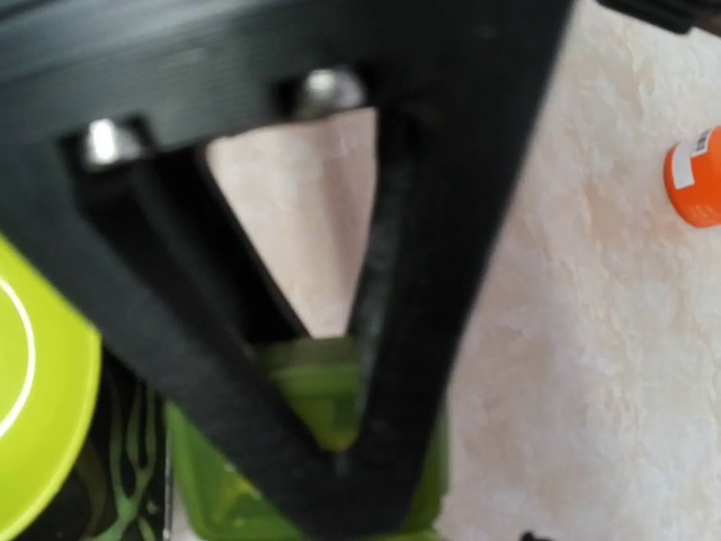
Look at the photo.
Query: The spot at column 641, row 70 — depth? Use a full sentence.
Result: The range from the camera to the spot at column 641, row 70 is 12.3 inches.
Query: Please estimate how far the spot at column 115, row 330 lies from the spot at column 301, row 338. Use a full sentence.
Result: The Euclidean distance from the spot at column 115, row 330 to the spot at column 301, row 338 measures 1.5 inches.
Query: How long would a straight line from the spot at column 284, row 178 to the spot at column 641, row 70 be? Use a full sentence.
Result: The spot at column 284, row 178 and the spot at column 641, row 70 sit about 9.2 inches from each other.
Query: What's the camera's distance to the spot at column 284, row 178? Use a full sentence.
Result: The camera sees the spot at column 284, row 178 at a depth of 8.9 inches.
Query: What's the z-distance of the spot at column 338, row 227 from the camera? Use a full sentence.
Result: From where the picture was taken, the spot at column 338, row 227 is about 9.0 inches away.
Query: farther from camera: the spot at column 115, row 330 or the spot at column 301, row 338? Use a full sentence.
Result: Of the two, the spot at column 115, row 330 and the spot at column 301, row 338, the farther is the spot at column 301, row 338.
